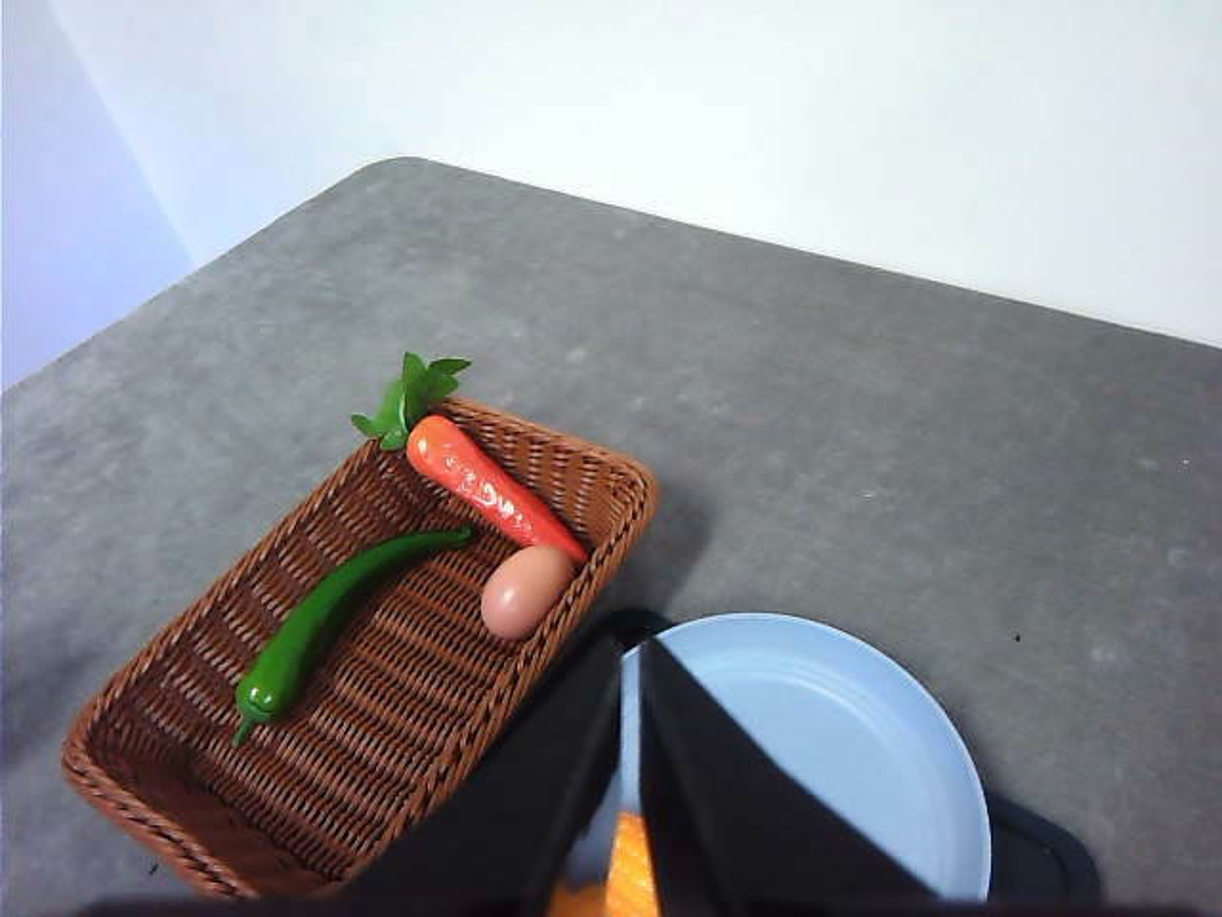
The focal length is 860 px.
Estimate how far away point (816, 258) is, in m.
0.749
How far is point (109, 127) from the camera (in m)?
1.218
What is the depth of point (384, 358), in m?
0.726
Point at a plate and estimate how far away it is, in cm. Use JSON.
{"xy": [841, 747], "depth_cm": 42.6}
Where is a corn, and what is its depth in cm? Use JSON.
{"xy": [629, 891], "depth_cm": 36.5}
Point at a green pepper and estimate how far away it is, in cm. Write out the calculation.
Location: (327, 619)
Endpoints: (236, 707), (426, 532)
Apparent size = sqrt((426 - 236)^2 + (707 - 532)^2) = 258 px
Real size ≈ 14.2 cm
Distance from the camera = focal length * real size / apparent size = 860 * 14.2 / 258 = 47.3 cm
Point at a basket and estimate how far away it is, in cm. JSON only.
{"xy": [174, 784], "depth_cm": 44.6}
